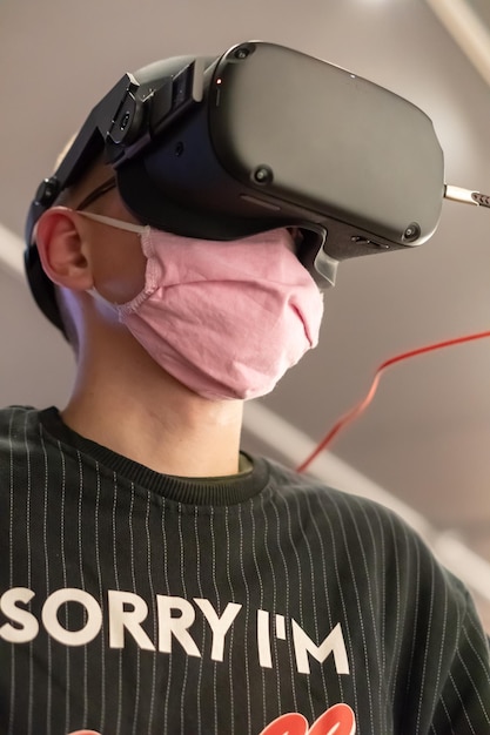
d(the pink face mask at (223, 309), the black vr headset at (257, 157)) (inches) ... 4.4
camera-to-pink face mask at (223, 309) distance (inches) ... 31.1
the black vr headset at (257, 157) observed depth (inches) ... 28.5
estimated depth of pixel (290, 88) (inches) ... 29.0
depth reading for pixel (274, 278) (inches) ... 31.4
